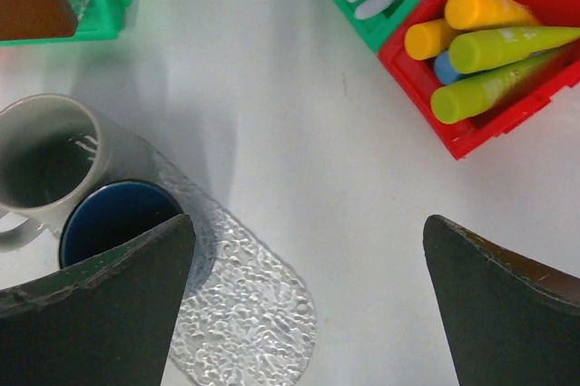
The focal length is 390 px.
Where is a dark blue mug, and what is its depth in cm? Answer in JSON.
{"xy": [130, 205], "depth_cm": 29.4}
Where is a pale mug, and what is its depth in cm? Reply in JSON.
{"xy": [54, 150], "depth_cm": 34.7}
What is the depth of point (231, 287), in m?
0.330
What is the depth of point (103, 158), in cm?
27.6
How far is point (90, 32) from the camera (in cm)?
36.0
